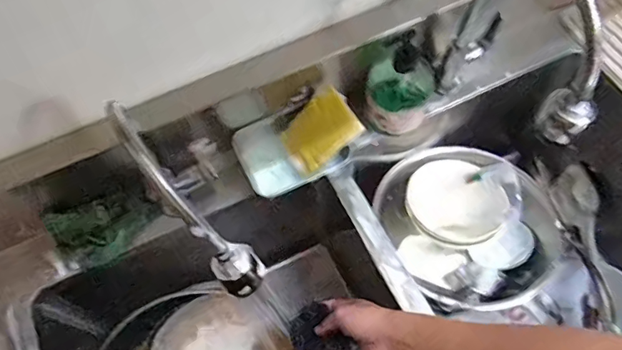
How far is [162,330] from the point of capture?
2.361 feet

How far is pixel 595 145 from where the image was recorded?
0.791 m

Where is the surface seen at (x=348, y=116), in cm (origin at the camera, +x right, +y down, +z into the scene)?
(4.6, -7.3, 61.8)

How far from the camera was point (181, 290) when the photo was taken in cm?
73.0

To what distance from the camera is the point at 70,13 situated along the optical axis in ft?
2.626

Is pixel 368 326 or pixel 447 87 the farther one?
pixel 447 87

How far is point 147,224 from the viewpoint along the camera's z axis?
2.097 ft

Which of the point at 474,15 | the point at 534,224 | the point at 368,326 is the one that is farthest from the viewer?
the point at 534,224

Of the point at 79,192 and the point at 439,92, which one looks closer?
the point at 79,192

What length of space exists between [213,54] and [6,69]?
1.051 feet

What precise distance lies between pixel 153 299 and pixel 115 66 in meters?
0.392

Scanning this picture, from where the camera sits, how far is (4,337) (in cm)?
58.8

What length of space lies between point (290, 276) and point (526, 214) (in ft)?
1.288

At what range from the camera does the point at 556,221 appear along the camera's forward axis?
72.5 centimetres

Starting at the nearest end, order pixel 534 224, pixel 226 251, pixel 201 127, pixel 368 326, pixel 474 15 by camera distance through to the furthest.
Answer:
pixel 226 251 < pixel 368 326 < pixel 474 15 < pixel 201 127 < pixel 534 224

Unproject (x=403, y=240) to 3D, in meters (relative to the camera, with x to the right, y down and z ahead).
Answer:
(0.150, 0.107, 0.804)

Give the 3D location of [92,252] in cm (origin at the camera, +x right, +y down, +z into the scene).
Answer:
(-27.4, 9.6, 62.0)

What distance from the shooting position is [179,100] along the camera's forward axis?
0.855 m

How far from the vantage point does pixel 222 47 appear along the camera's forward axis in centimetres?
81.7

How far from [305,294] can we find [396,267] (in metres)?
0.286

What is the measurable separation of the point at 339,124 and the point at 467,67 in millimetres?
217

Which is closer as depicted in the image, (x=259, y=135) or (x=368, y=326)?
(x=368, y=326)

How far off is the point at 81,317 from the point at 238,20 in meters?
0.497
